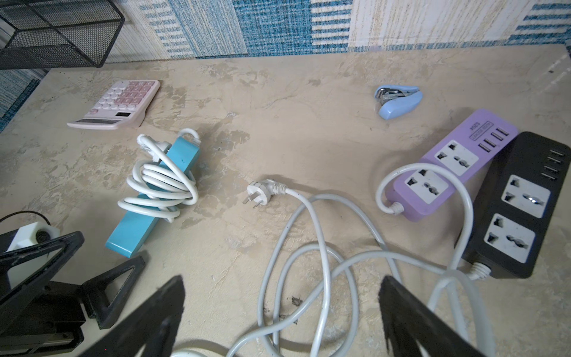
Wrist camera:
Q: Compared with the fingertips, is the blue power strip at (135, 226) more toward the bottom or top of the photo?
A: top
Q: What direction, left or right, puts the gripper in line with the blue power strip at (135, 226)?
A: left
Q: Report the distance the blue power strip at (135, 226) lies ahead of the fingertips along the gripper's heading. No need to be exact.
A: 0.14 metres
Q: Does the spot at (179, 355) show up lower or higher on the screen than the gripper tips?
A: lower
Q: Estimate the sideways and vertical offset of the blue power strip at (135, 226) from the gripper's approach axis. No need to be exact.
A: left: 0.19 metres; down: 0.08 metres
